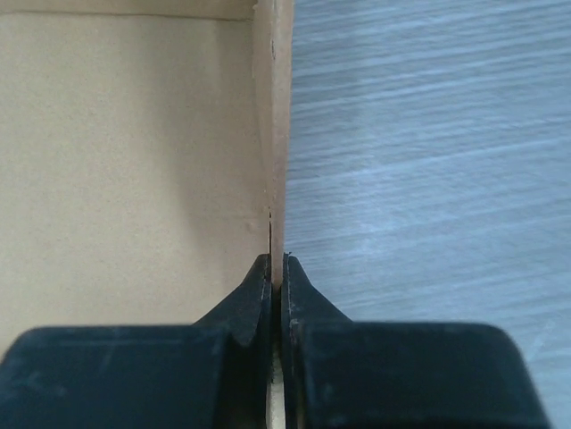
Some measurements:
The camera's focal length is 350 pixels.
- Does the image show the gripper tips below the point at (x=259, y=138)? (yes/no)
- Yes.
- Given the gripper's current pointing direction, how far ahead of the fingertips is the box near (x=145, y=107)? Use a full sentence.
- Counting only the direction the gripper points, the box near (x=145, y=107) is ahead of the jaw tips by 5 cm.
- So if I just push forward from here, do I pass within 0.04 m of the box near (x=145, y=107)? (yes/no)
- no
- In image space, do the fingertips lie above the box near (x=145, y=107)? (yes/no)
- No.
